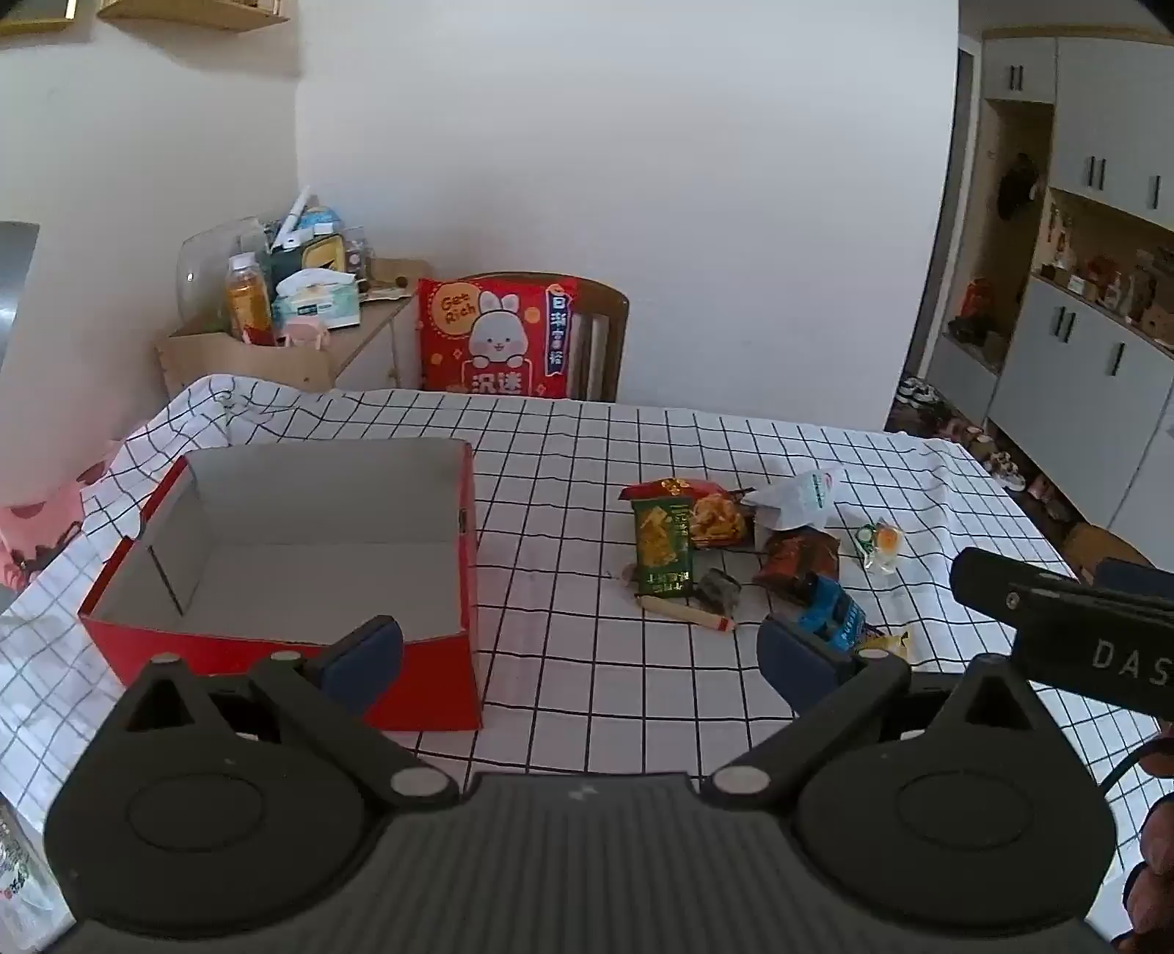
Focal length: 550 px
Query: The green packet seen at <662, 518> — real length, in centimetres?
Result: 8.2 cm.
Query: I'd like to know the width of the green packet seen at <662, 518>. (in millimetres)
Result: 45 mm.
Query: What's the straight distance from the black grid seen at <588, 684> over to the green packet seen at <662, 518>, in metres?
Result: 0.149 m.
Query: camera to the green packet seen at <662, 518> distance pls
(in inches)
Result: 17.9 in.
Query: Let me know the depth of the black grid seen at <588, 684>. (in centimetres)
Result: 38.5 cm.
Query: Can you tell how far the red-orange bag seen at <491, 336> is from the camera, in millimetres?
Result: 1140 mm.
